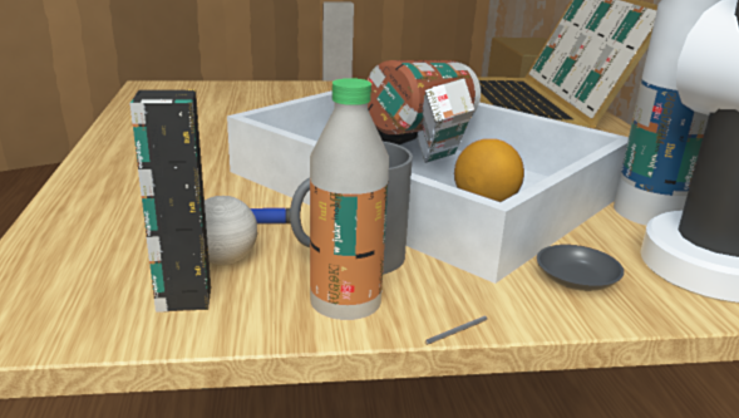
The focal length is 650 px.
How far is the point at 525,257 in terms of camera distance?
65.6cm

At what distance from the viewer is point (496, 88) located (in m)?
1.263

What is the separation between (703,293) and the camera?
0.610 metres

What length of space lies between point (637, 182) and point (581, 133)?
11.0 cm

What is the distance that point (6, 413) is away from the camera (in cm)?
163.1

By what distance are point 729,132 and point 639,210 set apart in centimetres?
18.1

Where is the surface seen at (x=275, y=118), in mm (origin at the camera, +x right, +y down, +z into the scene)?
(-125, -120, 869)

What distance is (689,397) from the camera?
5.946 feet

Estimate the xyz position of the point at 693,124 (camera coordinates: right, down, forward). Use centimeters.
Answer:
(33.9, -8.8, 69.8)

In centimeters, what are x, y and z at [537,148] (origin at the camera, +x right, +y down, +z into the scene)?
(22.2, -7.9, 87.3)

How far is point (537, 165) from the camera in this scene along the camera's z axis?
0.879m

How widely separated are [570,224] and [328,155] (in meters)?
0.339

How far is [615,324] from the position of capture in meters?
0.566

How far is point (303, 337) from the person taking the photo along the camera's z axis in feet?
1.738

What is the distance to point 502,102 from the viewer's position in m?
1.171
